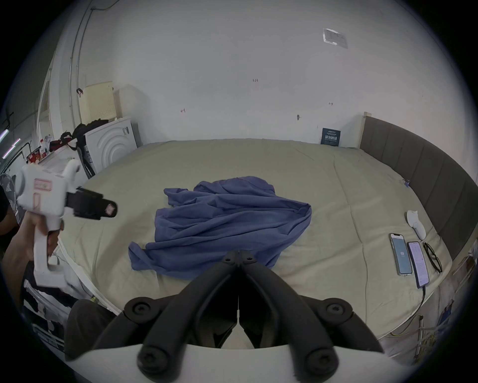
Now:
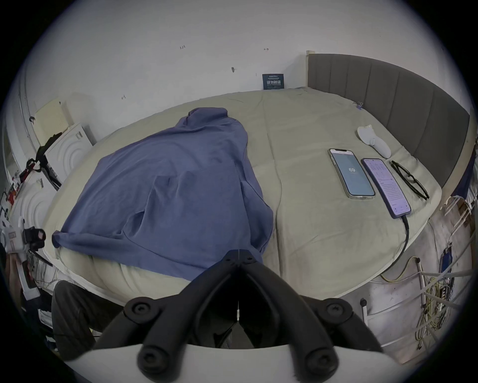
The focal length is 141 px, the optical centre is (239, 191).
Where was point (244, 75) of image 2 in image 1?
[306, 125]
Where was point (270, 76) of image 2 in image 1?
[329, 132]
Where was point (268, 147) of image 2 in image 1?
[354, 228]
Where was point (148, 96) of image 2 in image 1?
[209, 118]
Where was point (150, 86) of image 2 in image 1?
[214, 108]
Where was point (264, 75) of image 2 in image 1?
[324, 129]
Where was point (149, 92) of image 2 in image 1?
[212, 114]
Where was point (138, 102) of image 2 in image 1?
[197, 121]
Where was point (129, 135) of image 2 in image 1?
[190, 156]
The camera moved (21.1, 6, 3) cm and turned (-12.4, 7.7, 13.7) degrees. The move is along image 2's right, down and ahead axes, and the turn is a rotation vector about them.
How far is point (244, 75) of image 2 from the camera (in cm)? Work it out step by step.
Match in image 1: (306, 125)
Lens distortion: too large to triangulate
Depth ≈ 84.3 cm
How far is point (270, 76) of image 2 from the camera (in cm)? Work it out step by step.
Match in image 1: (329, 132)
Lens distortion: too large to triangulate
Depth ≈ 85.5 cm
